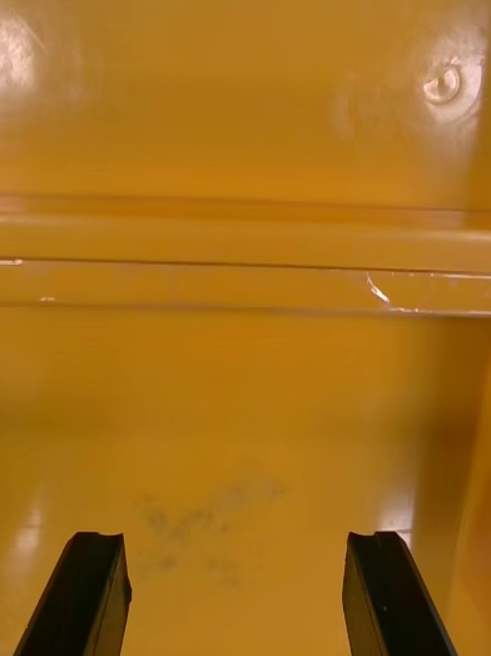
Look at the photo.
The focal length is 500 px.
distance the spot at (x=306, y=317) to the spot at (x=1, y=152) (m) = 0.159
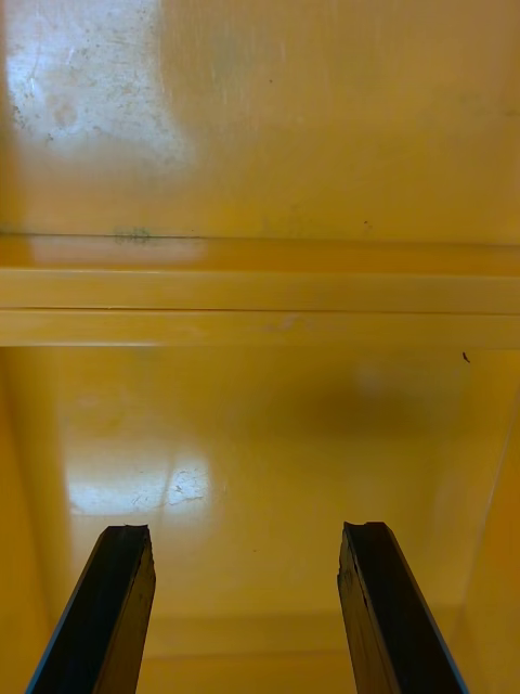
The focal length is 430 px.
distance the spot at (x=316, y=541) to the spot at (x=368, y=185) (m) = 0.226
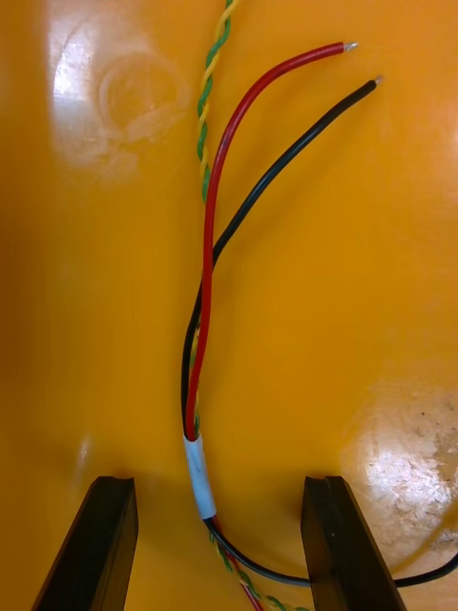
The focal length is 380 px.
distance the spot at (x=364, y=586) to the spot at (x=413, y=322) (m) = 0.055
